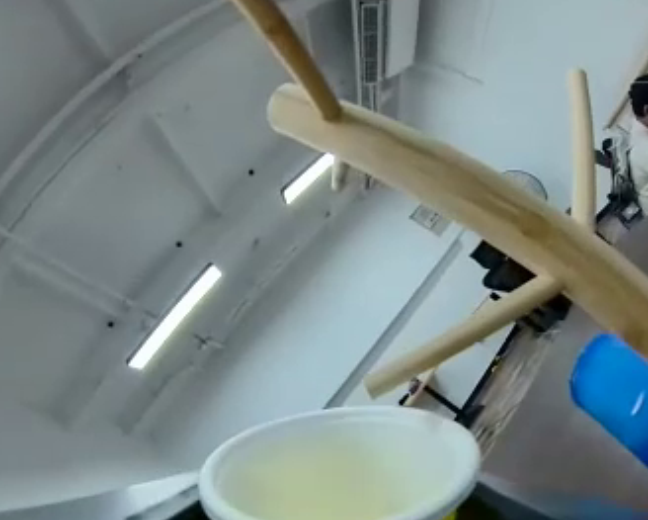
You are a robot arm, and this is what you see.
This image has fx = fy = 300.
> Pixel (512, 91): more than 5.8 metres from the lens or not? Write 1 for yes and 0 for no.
0
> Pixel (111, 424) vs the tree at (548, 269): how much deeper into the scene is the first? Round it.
2.9 metres more distance.
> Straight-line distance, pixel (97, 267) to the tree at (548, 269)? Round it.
approx 3.1 metres
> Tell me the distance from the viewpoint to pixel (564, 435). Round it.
The camera is 0.3 metres from pixel (564, 435).
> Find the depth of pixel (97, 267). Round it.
2.4 metres or so.
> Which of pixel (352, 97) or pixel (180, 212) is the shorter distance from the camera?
It looks like pixel (180, 212) is nearer.
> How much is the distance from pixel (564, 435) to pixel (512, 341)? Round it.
Approximately 3.8 metres.
